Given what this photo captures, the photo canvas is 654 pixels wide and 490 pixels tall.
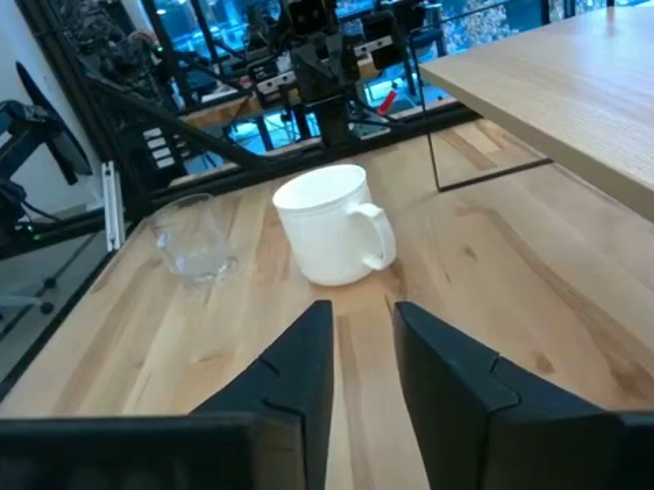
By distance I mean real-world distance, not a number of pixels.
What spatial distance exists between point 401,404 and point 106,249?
0.573 metres

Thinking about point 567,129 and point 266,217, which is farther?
point 266,217

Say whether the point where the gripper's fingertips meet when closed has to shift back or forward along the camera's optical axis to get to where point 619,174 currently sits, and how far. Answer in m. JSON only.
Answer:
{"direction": "forward", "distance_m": 0.047}

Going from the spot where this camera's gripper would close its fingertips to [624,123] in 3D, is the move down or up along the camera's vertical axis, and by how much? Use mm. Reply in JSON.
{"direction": "up", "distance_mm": 71}

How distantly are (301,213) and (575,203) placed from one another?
0.874ft

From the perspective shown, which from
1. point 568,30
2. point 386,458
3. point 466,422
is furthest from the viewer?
point 568,30

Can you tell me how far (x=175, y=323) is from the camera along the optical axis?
44.1 centimetres

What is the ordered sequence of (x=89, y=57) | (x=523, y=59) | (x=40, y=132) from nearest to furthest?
1. (x=523, y=59)
2. (x=89, y=57)
3. (x=40, y=132)

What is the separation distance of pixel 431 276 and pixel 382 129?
1.362 feet

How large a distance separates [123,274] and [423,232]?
1.293 ft

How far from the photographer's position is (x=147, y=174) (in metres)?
0.782

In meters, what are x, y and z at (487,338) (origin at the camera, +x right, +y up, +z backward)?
(0.111, -0.065, -0.306)

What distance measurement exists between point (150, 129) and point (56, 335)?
0.408m

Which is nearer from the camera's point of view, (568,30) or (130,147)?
(568,30)

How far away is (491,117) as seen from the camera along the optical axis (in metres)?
0.273

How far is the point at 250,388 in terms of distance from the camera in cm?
6.4

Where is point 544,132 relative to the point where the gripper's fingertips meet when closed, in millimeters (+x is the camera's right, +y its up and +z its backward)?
(90, 71, -97)

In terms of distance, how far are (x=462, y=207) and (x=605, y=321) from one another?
0.216 metres

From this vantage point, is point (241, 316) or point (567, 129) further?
point (241, 316)

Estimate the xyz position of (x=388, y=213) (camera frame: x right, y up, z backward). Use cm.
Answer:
(7.2, 3.7, -51.8)

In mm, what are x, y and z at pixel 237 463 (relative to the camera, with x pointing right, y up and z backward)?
(-7, -17, -35)

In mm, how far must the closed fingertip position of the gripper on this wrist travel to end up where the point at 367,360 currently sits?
222

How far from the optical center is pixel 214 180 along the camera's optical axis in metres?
0.789

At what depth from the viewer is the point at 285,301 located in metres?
0.418

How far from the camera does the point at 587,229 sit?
1.247 ft

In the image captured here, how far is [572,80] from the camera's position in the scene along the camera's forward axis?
0.259 metres

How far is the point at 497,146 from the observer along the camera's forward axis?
1.957 ft
